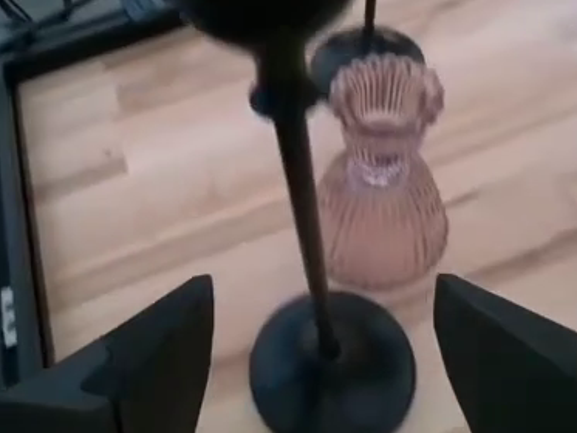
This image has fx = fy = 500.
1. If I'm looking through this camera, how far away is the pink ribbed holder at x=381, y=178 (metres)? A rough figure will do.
Around 0.20 metres.
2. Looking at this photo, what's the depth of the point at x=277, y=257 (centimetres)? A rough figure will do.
The point at x=277, y=257 sits about 24 centimetres away.
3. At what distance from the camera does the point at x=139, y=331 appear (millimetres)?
It's 77 millimetres away.
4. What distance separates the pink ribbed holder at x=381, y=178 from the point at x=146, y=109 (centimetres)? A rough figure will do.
My estimate is 17 centimetres.
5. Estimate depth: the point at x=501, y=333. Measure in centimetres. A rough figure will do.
That's 8 centimetres.
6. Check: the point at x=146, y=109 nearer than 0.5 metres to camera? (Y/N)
Y
